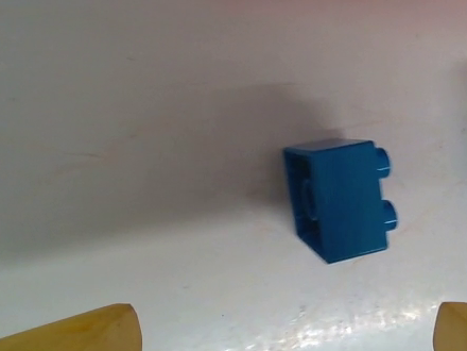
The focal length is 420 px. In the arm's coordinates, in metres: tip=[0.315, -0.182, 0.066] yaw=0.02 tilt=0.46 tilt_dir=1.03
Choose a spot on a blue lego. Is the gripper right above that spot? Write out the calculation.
Blue lego: pixel (344, 218)
Where the gripper would land: (248, 263)
Gap right in the image ≈ 0.021 m
Gap up in the image ≈ 0.020 m
Image right, in the arm's axes = (cos(yaw), sin(yaw)) = (cos(0.02), sin(0.02)) = (1.000, 0.020)
Image up, in the arm's axes = (-sin(yaw), cos(yaw)) = (-0.020, 1.000)
Move = gap right · image right + gap up · image up = 0.021 · (1.000, 0.020) + 0.020 · (-0.020, 1.000) = (0.021, 0.020) m
New position = tip + move = (0.315, -0.182) + (0.021, 0.020) = (0.336, -0.162) m
Distance to move = √(0.021² + 0.020²) = 0.029 m
Lined up (within 0.02 m)? 0.029 ≥ 0.02, so no
